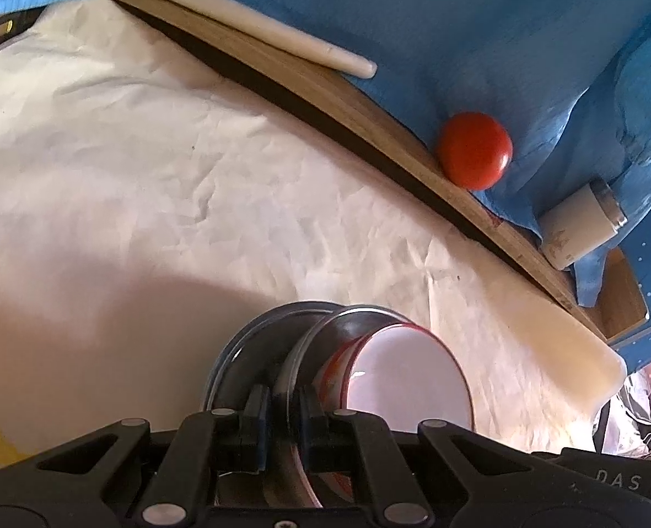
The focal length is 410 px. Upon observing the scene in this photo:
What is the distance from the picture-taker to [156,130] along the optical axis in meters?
0.260

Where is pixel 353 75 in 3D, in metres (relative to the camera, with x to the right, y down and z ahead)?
(0.027, -0.164, 0.331)

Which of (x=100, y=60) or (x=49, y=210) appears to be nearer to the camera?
(x=49, y=210)

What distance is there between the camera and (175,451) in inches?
2.94

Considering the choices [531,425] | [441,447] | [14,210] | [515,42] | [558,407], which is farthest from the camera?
[558,407]

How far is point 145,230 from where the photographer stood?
0.696 ft

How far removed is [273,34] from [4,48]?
7.82 inches

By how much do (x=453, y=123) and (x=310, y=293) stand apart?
0.199 m

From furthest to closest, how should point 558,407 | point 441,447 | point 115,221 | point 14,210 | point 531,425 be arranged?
point 558,407 → point 531,425 → point 115,221 → point 14,210 → point 441,447

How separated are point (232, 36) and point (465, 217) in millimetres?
247

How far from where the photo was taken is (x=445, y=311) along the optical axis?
0.351m

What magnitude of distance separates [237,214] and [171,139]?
0.075 meters

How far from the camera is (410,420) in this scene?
6.54 inches

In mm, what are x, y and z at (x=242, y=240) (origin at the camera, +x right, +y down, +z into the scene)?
(-51, -15, 254)

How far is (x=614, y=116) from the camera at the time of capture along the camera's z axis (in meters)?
0.263

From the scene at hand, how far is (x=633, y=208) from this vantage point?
14.98 inches

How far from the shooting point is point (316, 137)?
1.129ft

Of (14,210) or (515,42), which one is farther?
(515,42)

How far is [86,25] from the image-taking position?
242mm

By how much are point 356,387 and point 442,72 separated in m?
0.302

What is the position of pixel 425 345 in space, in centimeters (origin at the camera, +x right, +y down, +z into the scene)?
(4.7, 3.7, 18.6)

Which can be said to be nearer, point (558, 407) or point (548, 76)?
point (548, 76)

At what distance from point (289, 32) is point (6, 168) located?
8.79 inches
